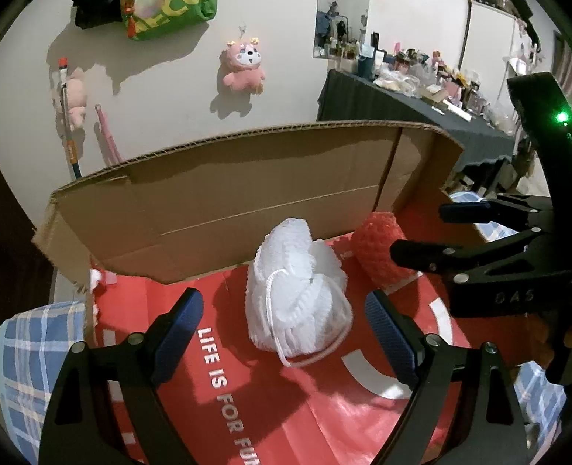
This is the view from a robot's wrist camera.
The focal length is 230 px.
**Tell me how far it is between the cardboard box at column 219, row 212 and pixel column 358, row 298. Round it.**
That's roughly 6 inches.

**please estimate depth for pixel column 102, row 265
Round it.**
Depth: 6 inches.

**I want the one farther from the camera, pixel column 248, row 289 or the cardboard box at column 219, row 212.**
Looks like the cardboard box at column 219, row 212.

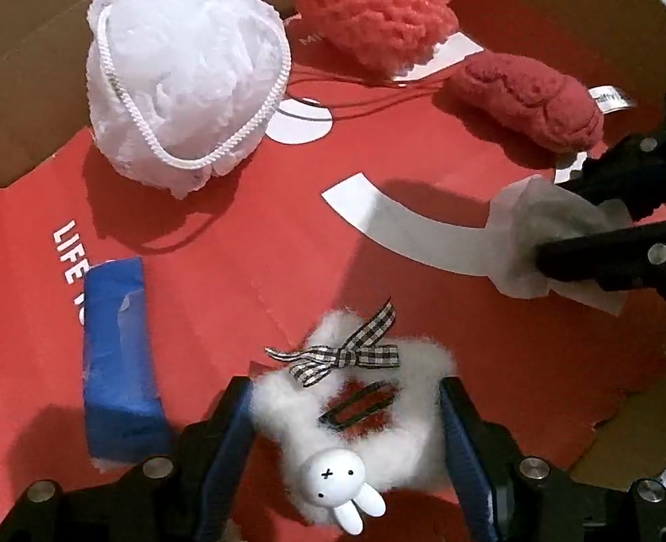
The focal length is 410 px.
**Tell me how far it is between the blue pack at column 123, row 363 and the white fluffy scrunchie at column 352, row 436. Round it.**
That's roughly 3 inches.

**please estimate depth for the white fluffy scrunchie at column 352, row 436
Round it.**
Depth: 4 inches.

**I want the one farther from the camera, pixel column 66, row 170 or pixel column 336, row 287.**
Looks like pixel column 66, row 170.

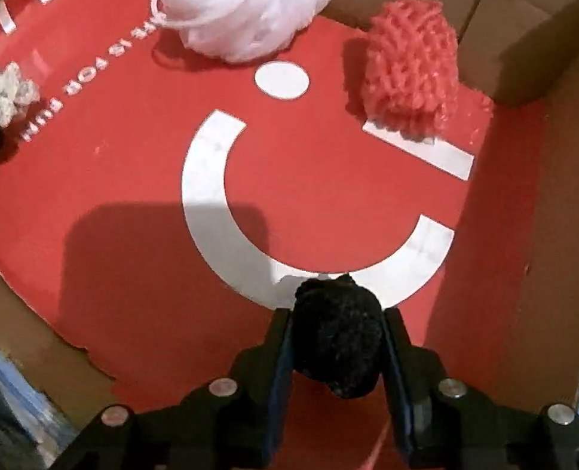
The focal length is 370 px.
**Tell me how far it is between the black pom at column 338, row 338 and pixel column 447, row 348. Round it.**
That's roughly 2 inches.

**please estimate depth for pixel column 379, row 152
Round it.**
Depth: 7 inches.

**I want the one farther from the camera, the black pom at column 338, row 338 or pixel column 429, row 31.**
Looks like pixel column 429, row 31.

